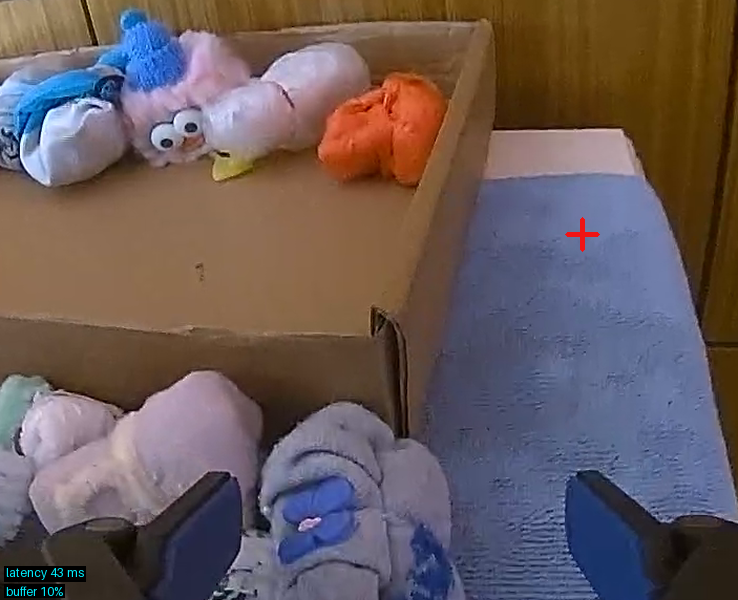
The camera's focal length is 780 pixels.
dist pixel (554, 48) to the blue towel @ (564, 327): 6 inches
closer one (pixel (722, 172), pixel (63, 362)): Pixel (63, 362)
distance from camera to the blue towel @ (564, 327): 8 inches
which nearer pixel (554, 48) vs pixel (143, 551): Pixel (143, 551)
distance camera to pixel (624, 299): 9 inches
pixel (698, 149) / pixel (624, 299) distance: 6 inches
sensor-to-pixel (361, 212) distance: 10 inches
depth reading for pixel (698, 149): 13 inches
